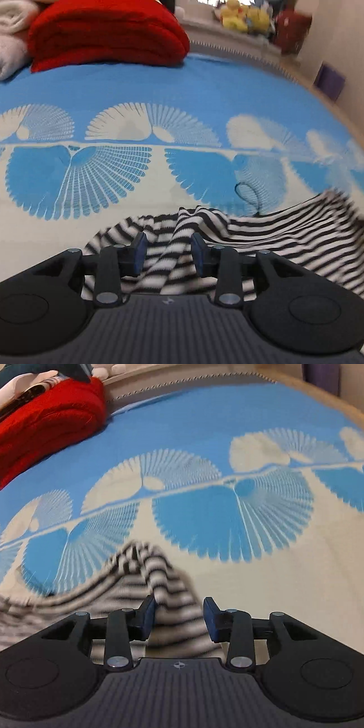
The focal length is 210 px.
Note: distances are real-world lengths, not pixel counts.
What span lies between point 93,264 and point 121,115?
401 millimetres

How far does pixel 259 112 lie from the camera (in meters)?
0.603

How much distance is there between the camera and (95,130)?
38.4 cm

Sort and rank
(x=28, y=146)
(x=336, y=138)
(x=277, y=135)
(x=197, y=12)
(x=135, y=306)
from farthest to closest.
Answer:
(x=197, y=12) → (x=336, y=138) → (x=277, y=135) → (x=28, y=146) → (x=135, y=306)

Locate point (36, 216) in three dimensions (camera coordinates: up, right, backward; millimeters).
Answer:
(-49, -208, -244)

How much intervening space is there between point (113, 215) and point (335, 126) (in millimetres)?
1010

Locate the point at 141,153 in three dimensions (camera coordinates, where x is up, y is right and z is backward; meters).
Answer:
(0.052, -0.074, -0.372)

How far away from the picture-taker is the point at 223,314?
0.053 m

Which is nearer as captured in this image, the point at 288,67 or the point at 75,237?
the point at 75,237

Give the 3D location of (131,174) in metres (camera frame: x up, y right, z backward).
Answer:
(0.013, -0.083, -0.336)

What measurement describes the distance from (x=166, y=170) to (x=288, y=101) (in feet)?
2.358

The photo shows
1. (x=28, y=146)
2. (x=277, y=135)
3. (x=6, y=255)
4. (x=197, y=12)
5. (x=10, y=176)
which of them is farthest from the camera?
(x=197, y=12)

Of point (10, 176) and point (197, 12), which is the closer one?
point (10, 176)

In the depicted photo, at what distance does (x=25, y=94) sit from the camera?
41.8cm

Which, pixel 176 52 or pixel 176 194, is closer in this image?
pixel 176 194

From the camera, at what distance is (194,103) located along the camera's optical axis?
1.764 feet

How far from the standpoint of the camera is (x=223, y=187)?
367mm

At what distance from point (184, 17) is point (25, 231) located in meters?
1.295

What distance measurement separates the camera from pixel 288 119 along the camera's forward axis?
0.641 metres

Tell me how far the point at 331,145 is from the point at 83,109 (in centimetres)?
81.5

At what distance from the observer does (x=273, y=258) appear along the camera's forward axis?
0.294 feet

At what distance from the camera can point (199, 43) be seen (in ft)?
3.395

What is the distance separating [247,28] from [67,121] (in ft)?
4.350
